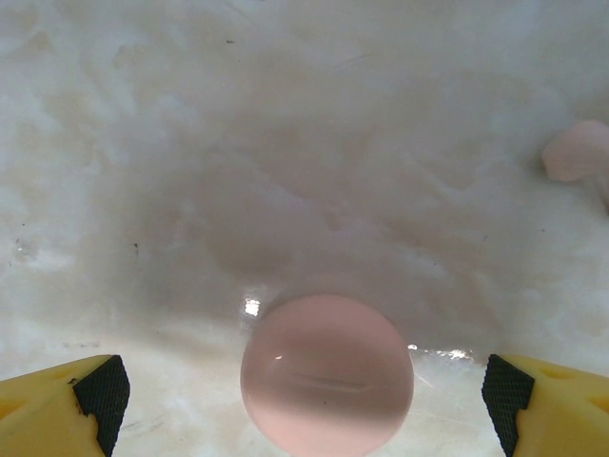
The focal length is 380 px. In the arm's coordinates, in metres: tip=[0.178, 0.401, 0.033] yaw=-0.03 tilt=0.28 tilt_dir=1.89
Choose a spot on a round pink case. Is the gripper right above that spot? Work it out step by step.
Round pink case: at (325, 374)
Going straight down, the gripper lands at: (312, 343)
Offset right in the picture ≈ 0.004 m
Offset up in the picture ≈ -0.008 m
Picture right, in the arm's axes = (cos(yaw), sin(yaw)) = (cos(-0.03), sin(-0.03)) = (1.000, -0.030)
Picture up, in the arm's axes = (-sin(yaw), cos(yaw)) = (0.030, 1.000)
Move = offset right × picture right + offset up × picture up = 0.004 × (1.000, -0.030) + (-0.008) × (0.030, 1.000) = (0.004, -0.008) m
Goal = tip + move = (0.178, 0.401) + (0.004, -0.008) = (0.182, 0.393) m
Length of the move = √(0.004² + (-0.008)²) = 0.009 m
Lined up (within 0.02 m)? 0.009 < 0.02, so yes
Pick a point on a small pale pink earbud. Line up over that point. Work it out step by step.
Small pale pink earbud: at (576, 151)
Going straight down, the gripper lands at: (312, 343)
Offset right in the picture ≈ 0.070 m
Offset up in the picture ≈ 0.055 m
Picture right, in the arm's axes = (cos(yaw), sin(yaw)) = (cos(-0.03), sin(-0.03)) = (1.000, -0.030)
Picture up, in the arm's axes = (-sin(yaw), cos(yaw)) = (0.030, 1.000)
Move = offset right × picture right + offset up × picture up = 0.070 × (1.000, -0.030) + 0.055 × (0.030, 1.000) = (0.072, 0.053) m
Goal = tip + move = (0.178, 0.401) + (0.072, 0.053) = (0.250, 0.454) m
Length of the move = √(0.072² + 0.053²) = 0.089 m
Lined up before moving (within 0.02 m)? 0.089 ≥ 0.02, so no
